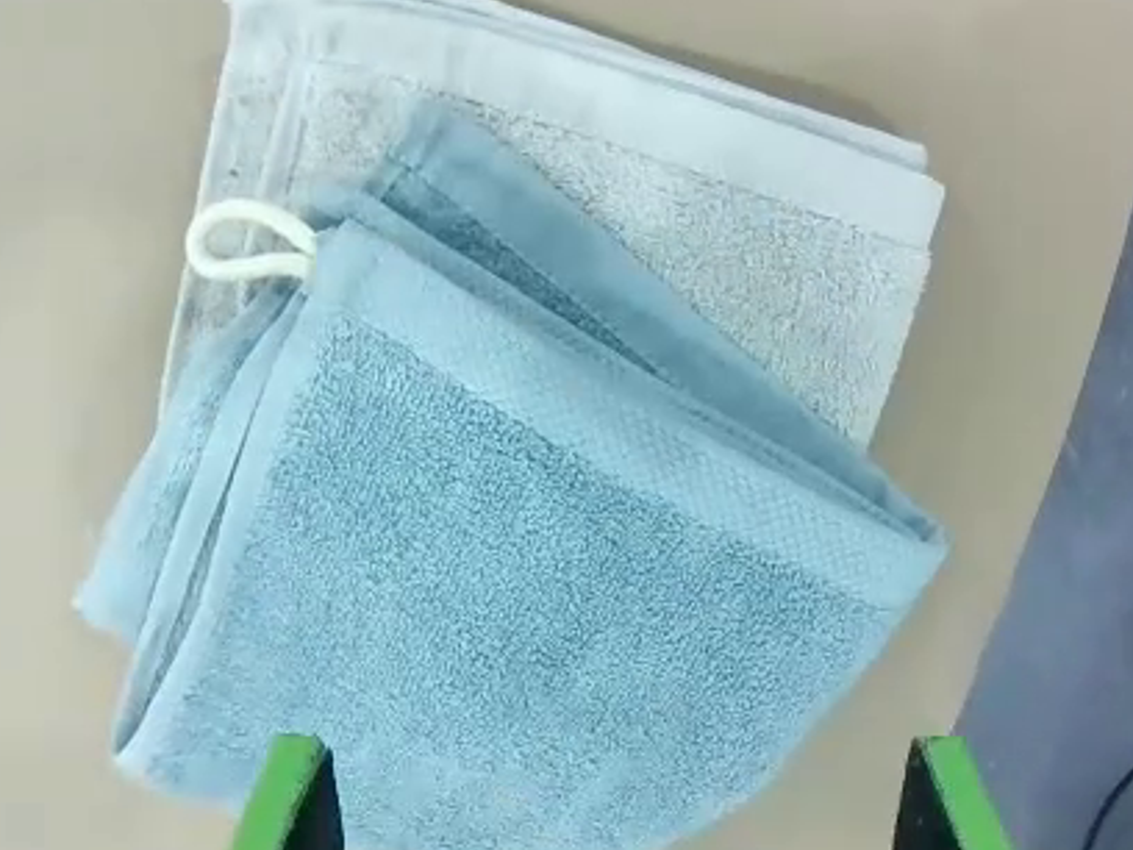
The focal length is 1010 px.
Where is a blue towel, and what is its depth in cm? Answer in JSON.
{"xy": [470, 518], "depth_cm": 22.8}
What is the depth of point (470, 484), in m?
0.225
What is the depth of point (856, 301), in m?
0.267
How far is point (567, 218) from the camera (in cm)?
24.5
